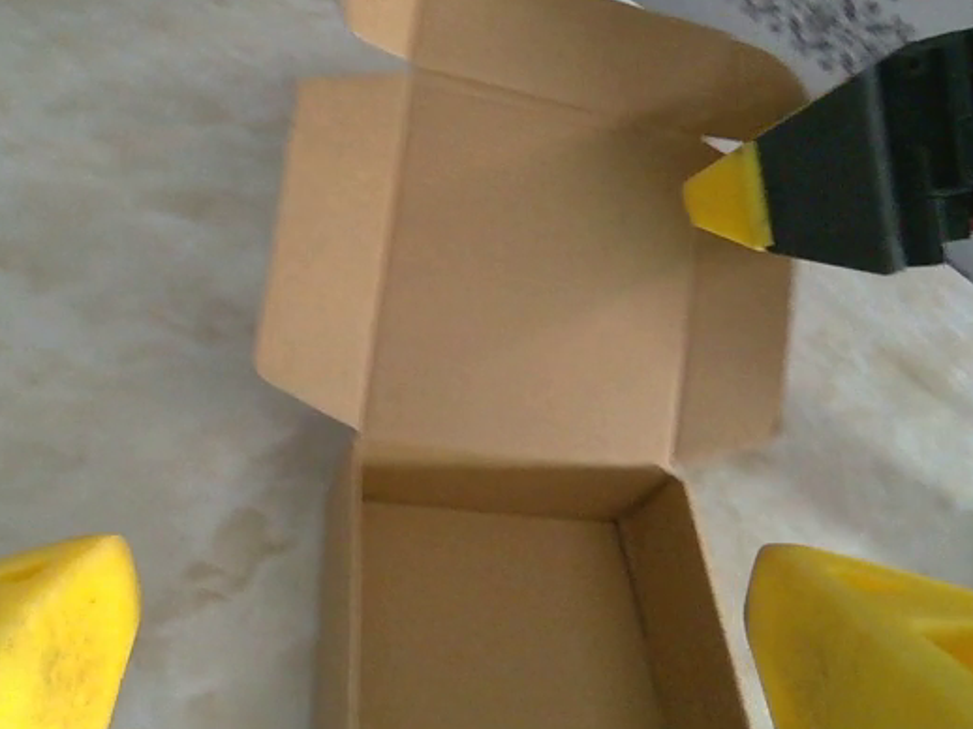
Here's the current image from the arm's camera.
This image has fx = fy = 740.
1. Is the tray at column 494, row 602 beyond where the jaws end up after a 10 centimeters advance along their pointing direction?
yes
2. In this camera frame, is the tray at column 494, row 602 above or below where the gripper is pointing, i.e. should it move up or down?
down
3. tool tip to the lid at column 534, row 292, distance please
23.2 centimeters
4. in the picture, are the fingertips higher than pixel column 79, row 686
yes
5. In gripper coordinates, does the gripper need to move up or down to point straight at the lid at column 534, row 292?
down
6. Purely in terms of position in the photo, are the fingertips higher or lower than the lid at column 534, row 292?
lower
